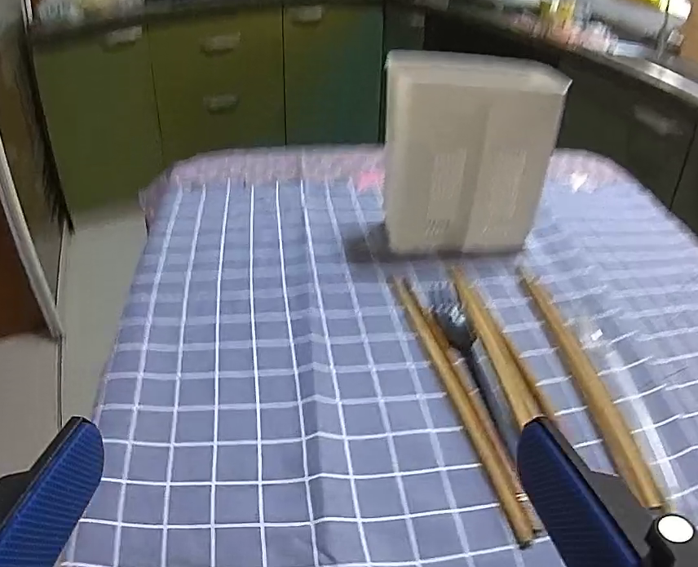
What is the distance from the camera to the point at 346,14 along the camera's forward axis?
1665 mm

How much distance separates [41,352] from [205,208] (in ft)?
3.649

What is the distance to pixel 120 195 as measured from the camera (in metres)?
1.764

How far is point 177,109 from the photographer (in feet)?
5.407

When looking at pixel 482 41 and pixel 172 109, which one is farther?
pixel 172 109

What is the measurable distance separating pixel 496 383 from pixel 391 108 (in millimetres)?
227

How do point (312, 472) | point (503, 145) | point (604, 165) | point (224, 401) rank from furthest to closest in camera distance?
point (604, 165) → point (503, 145) → point (224, 401) → point (312, 472)

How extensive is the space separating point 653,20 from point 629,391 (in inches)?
60.03

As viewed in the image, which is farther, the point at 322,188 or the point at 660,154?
the point at 660,154

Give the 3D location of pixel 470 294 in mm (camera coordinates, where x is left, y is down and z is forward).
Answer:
(-99, 9, 402)

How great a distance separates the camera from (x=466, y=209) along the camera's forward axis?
42.3 centimetres

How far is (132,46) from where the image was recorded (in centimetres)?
143.8

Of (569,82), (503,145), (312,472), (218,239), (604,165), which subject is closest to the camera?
(312,472)

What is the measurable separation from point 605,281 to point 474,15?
1.181m

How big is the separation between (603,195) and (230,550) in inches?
22.27

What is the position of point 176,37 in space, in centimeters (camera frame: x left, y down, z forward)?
(56.9, -83.7, 148.0)

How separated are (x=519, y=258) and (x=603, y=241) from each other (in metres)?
0.118

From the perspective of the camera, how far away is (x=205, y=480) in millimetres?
262

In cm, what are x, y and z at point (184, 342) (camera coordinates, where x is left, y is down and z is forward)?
(11.8, 4.3, 34.7)

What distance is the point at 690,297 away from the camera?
41.3cm

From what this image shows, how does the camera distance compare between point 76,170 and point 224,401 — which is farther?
point 76,170

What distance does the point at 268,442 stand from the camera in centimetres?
28.5

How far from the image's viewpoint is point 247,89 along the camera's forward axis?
1.707 metres
